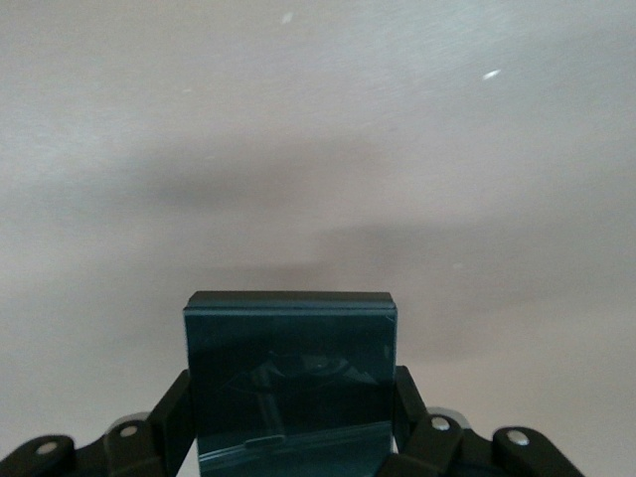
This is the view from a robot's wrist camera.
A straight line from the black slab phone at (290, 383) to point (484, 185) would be 5.5 inches long.
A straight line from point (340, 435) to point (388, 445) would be 0.7 inches long.
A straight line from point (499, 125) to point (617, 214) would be 3.2 inches long.
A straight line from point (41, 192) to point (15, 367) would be 4.5 inches long.
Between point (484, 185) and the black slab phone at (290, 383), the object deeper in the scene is point (484, 185).
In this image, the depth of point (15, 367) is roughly 9.2 inches.
